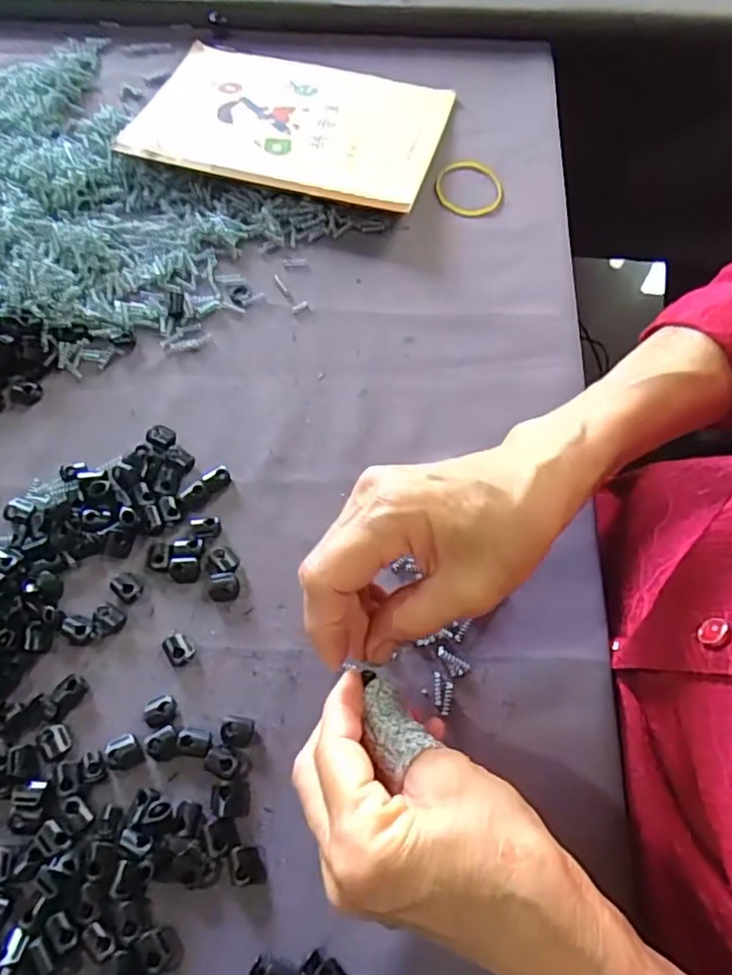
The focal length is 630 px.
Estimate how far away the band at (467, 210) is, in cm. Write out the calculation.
Edge pixels: (434, 190), (504, 190)
True size ≈ 4.8 cm
Size in the image = 504 − 434 = 70 px
Distance = focal length × true size / size in the image = 630 × 4.8 / 70 = 43.2 cm
